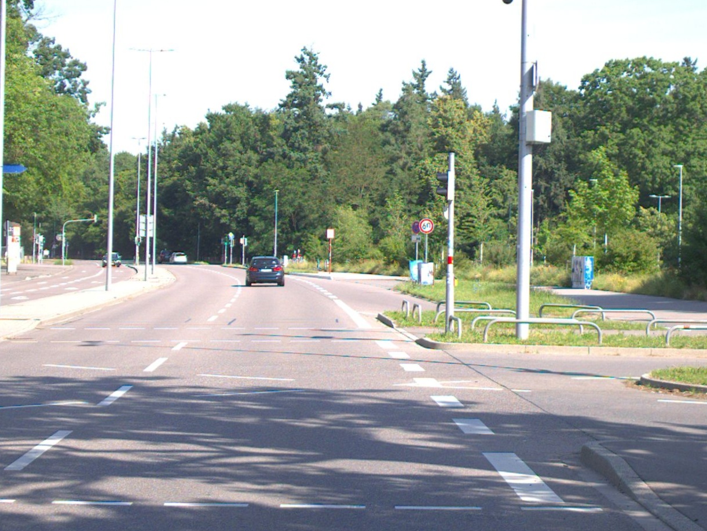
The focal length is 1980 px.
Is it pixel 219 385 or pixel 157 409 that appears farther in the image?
pixel 219 385

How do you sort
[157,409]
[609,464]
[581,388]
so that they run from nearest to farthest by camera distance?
[609,464], [157,409], [581,388]

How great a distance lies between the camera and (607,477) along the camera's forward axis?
1399cm

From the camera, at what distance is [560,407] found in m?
20.0

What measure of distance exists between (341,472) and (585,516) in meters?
2.60

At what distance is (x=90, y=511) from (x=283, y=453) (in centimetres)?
371

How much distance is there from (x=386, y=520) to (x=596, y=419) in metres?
7.46

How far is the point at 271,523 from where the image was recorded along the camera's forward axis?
11285mm

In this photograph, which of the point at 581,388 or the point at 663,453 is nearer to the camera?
the point at 663,453

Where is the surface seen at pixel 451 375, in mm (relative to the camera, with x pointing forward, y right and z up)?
(25022, 1234, -1372)

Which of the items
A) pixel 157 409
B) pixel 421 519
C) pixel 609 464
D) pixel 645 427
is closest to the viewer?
pixel 421 519

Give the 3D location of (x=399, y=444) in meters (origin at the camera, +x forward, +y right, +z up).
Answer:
(16.06, 0.38, -1.43)

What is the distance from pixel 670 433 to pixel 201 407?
4.71 metres

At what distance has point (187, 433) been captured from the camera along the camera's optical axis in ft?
54.6

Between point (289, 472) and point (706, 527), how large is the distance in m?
3.77

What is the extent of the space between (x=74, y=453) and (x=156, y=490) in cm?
233

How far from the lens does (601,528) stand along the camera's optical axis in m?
11.2

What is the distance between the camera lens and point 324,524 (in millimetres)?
11256

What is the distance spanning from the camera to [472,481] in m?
13.6

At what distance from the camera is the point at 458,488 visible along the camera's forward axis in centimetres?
1311

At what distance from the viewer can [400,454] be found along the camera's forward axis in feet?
50.1

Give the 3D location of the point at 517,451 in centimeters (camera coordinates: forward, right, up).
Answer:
(1563, 129, -145)

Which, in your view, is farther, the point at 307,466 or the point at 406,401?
the point at 406,401
